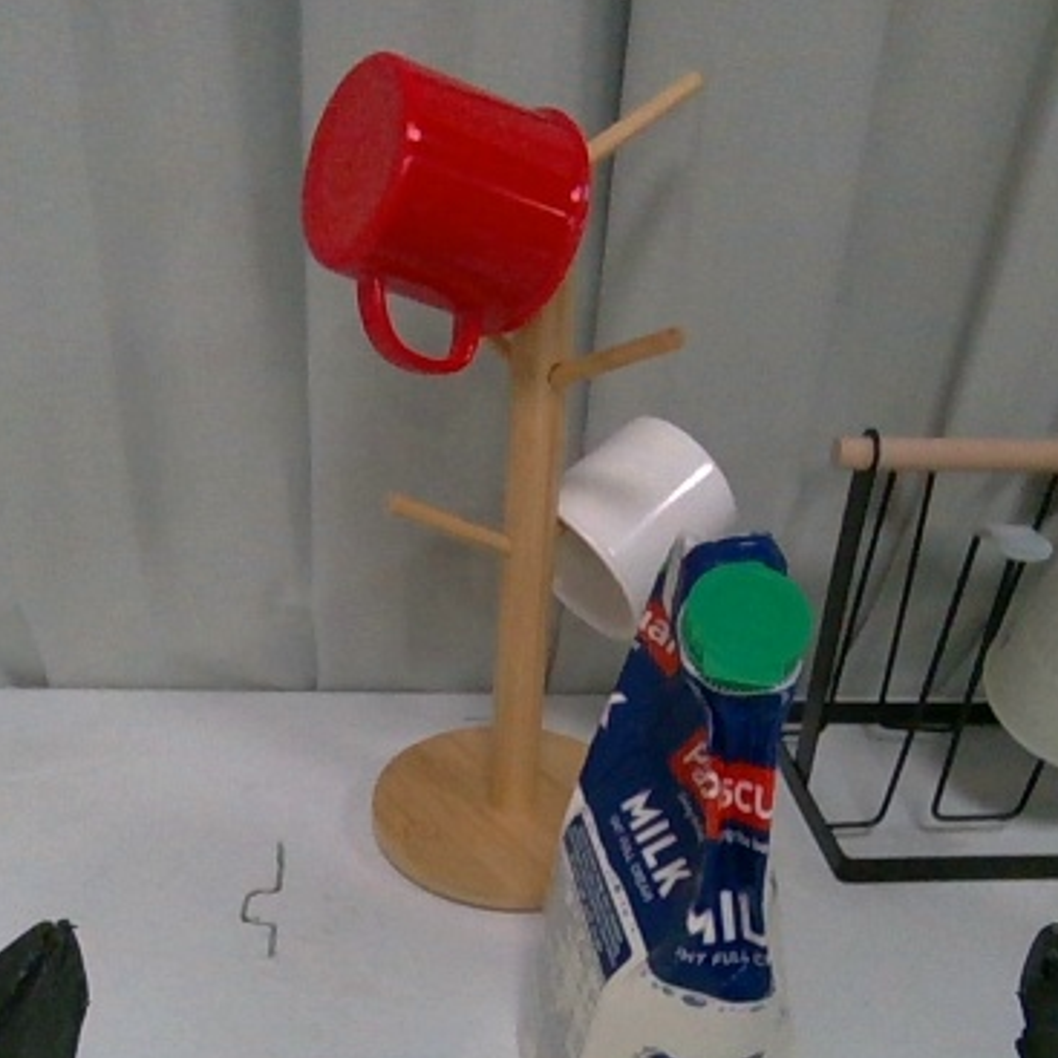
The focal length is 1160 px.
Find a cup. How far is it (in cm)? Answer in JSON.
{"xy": [448, 191], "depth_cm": 34.9}
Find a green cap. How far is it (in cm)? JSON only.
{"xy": [745, 609], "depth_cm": 28.1}
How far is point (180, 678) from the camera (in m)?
0.62
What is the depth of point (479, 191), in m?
0.35
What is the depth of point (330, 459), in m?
0.52
